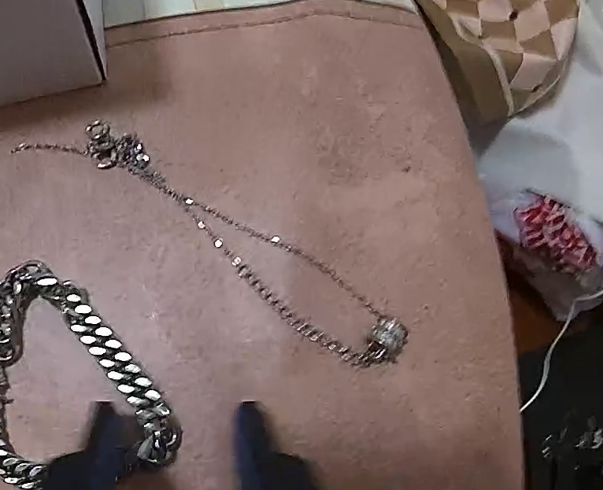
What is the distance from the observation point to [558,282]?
1.789 feet

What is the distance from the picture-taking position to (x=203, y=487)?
0.12m

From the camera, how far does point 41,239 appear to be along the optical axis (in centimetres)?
13.4

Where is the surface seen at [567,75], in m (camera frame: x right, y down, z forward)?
(0.378, -0.233, 0.568)

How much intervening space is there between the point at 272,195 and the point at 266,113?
32 mm

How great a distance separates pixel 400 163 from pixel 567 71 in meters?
0.57

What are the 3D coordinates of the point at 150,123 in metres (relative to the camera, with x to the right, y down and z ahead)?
(-0.049, -0.042, 0.155)

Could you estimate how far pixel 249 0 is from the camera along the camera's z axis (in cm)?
18.4

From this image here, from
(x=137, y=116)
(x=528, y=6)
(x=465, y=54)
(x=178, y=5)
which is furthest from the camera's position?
(x=528, y=6)

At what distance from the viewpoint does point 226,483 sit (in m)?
0.12

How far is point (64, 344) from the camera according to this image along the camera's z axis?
124mm

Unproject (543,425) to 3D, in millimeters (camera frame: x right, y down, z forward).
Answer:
(339, 222, 563)

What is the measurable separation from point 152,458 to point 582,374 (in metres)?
0.67

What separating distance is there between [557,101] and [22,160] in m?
0.64

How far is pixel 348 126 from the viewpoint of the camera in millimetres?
166

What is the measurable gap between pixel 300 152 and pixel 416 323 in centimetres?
6.6

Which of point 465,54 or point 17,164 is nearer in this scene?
point 17,164

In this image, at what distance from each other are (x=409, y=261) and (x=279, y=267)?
4.2 centimetres

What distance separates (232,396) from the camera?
127mm

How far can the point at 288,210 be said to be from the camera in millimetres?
150

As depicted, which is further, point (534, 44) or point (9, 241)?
point (534, 44)

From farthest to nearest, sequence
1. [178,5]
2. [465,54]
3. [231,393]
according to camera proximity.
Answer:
[465,54]
[178,5]
[231,393]

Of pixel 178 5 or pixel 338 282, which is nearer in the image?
pixel 338 282
